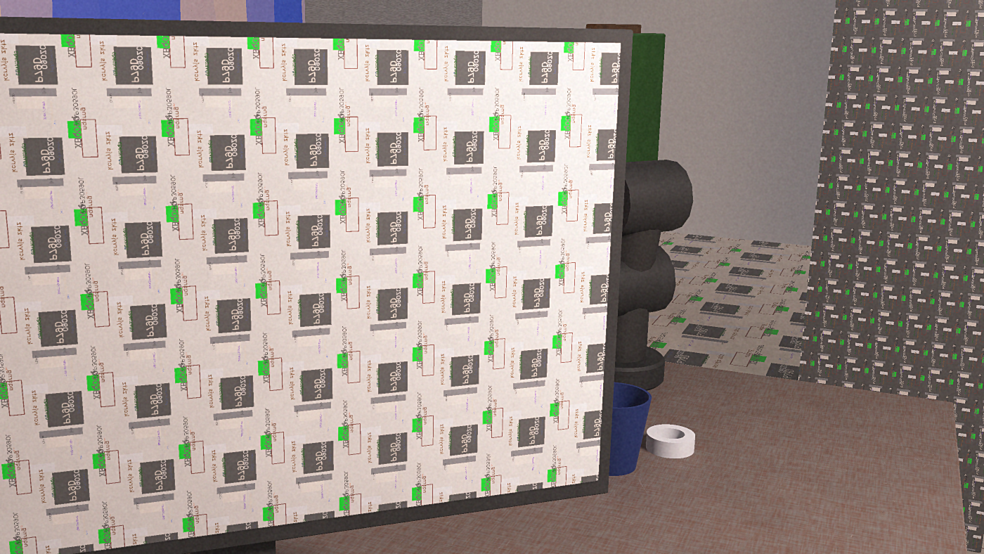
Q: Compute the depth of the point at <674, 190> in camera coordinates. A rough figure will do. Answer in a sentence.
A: From the lens, the point at <674, 190> is about 1.3 meters away.
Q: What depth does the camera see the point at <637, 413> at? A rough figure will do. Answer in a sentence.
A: The picture puts the point at <637, 413> at a depth of 1.1 meters.
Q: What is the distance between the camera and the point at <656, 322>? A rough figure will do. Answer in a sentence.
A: The distance from the camera to the point at <656, 322> is 4.0 meters.
